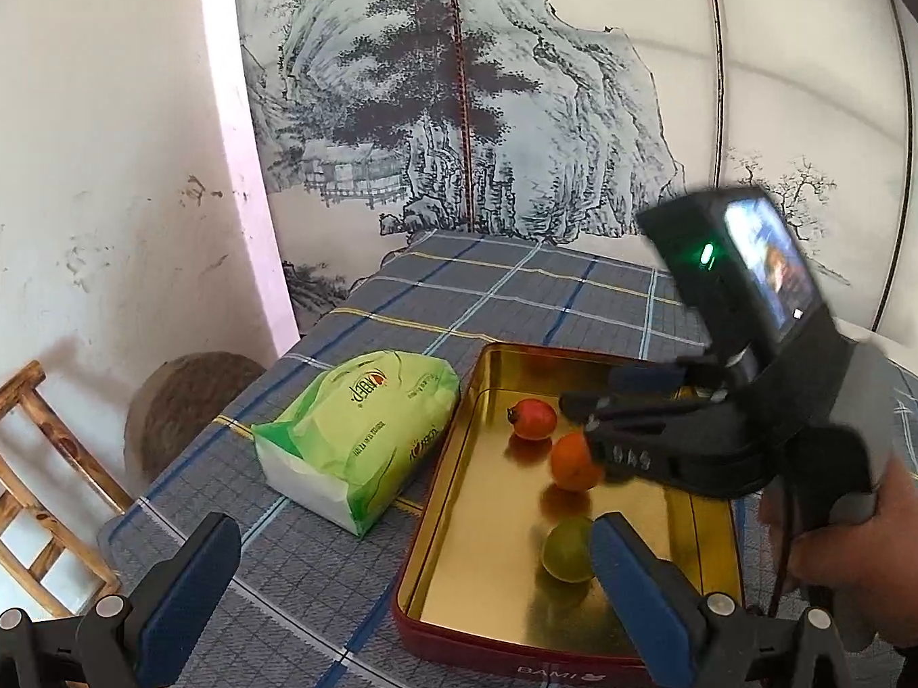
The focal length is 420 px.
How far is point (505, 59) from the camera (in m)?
0.55
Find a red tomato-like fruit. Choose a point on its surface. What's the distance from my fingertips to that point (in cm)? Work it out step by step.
Where the fingertips would meet: at (414, 504), depth: about 13.1 cm
Red tomato-like fruit: at (532, 416), depth: about 29.4 cm
Ahead = object depth - fingertip depth = 29.4 - 13.1 = 16.3 cm
Right of the fingertips: about 8.5 cm
Down from the fingertips: about -2.0 cm
Distance = sqrt(ahead^2 + right^2 + down^2) = sqrt(16.3^2 + 8.5^2 + (-2.0)^2) = 18.5 cm
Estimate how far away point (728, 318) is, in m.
0.10
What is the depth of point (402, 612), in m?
0.17
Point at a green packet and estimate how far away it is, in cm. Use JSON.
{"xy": [348, 444], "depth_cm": 24.4}
